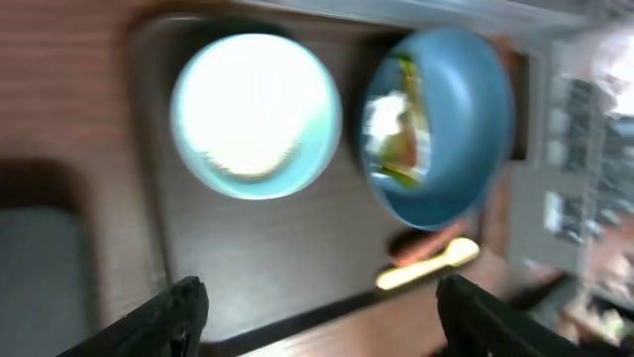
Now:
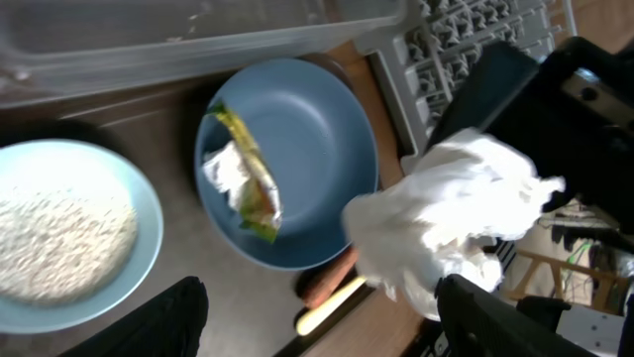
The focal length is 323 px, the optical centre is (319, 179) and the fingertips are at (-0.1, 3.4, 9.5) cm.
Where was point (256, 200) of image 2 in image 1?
[397, 151]
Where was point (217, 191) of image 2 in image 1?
[364, 132]
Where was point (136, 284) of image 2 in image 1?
[291, 186]
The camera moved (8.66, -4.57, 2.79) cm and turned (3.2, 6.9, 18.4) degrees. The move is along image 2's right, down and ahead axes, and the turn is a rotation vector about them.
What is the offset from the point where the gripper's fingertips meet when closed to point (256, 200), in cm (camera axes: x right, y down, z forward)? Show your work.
Match in image 1: (397, 151)
Lens distortion: small
With the camera's turn undone = (397, 151) rotated by (-3.2, -6.9, -18.4) degrees = (348, 153)
Parallax in x = 348 − 256 = 92 px
Pixels from centre = 348 − 319 = 29 px
Depth = (focal length × move right − pixels from centre × move ahead) ÷ parallax = (323 × 8.66 − 29 × 2.79) ÷ 92 = (2797.18 − 80.91) ÷ 92 = 2716.27 ÷ 92 = 29.5 cm
Right of the camera = (x − centre x) × depth ÷ focal length = (256 − 319) × 29.5 ÷ 323 = -5.8 cm
Down from the camera = (y − centre y) × depth ÷ focal length = (200 − 179) × 29.5 ÷ 323 = 1.9 cm
From the fingertips = (right, down, depth) − fingertips = (-5.8, 1.9, 29.5) − (-0.1, 3.4, 9.5) = (-5.7, -1.5, 20.0) cm
Between the fingers? no
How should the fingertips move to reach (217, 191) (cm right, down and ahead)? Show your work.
Match in image 1: (364, 132)
Lens distortion: small
With the camera's turn undone = (364, 132) rotated by (-3.2, -6.9, -18.4) degrees = (311, 145)
Parallax in x = 311 − 217 = 94 px
Pixels from centre = 311 − 319 = -8 px
Depth = (focal length × move right − pixels from centre × move ahead) ÷ parallax = (323 × 8.66 − (-8) × 2.79) ÷ 94 = (2797.18 − (-22.32)) ÷ 94 = 2819.5 ÷ 94 = 30.0 cm
Right of the camera = (x − centre x) × depth ÷ focal length = (217 − 319) × 30.0 ÷ 323 = -9.5 cm
Down from the camera = (y − centre y) × depth ÷ focal length = (191 − 179) × 30.0 ÷ 323 = 1.1 cm
From the fingertips = (right, down, depth) − fingertips = (-9.5, 1.1, 30.0) − (-0.1, 3.4, 9.5) = (-9.4, -2.3, 20.5) cm
Between the fingers? no
